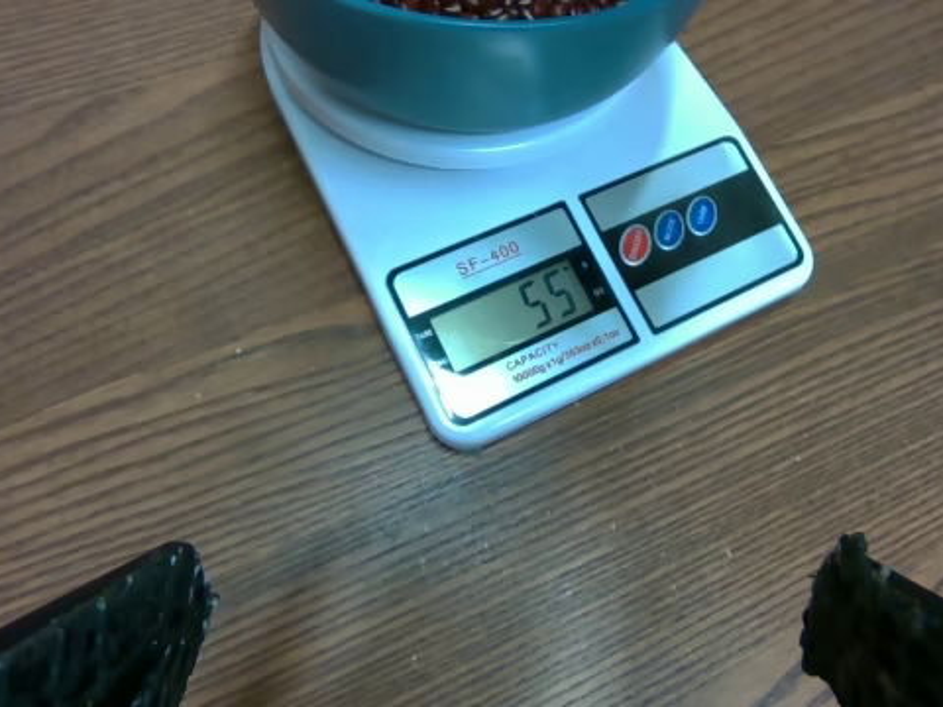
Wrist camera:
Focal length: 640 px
Tell me the sideways offset of the white scale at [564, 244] relative to the end effector. Tell me briefly. About 0.015 m to the right, I think.
How far apart are the jaw tips and the display? Tell me briefly. Around 0.119 m, I'd say.
Give the up/down error between the gripper's forward axis and the white scale, measured in the wrist camera view. Tell me briefly. About 0.011 m up.
